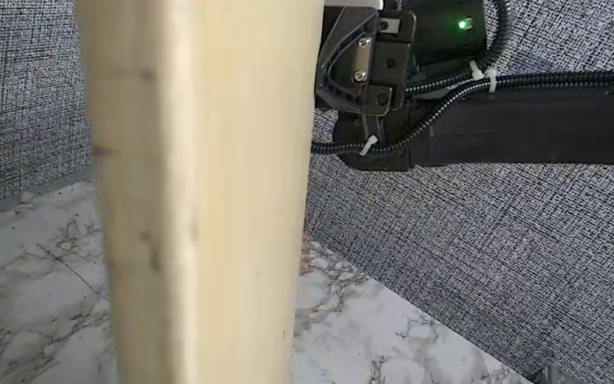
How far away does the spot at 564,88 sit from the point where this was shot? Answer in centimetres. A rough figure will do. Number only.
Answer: 43
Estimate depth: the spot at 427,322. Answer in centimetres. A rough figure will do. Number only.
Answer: 81
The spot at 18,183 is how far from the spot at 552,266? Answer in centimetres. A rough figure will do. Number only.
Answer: 76
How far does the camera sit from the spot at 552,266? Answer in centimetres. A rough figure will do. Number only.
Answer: 81
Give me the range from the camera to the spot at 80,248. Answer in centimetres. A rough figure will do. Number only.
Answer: 59
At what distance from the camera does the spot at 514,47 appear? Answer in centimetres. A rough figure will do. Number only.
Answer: 75
